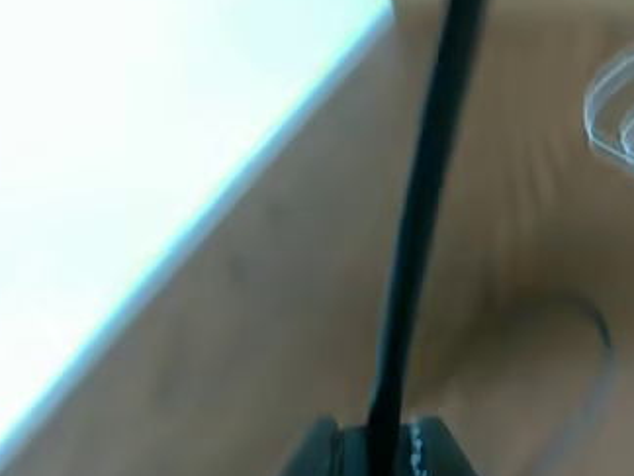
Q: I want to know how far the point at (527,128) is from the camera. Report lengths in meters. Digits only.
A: 0.679
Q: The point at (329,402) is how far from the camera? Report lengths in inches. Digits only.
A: 19.5
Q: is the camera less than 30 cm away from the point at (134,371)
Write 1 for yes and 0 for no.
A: 0
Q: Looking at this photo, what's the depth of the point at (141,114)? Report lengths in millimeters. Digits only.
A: 620
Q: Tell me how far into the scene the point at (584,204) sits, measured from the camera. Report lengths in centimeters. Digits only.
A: 57.8
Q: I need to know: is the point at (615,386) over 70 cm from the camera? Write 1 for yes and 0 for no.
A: 0
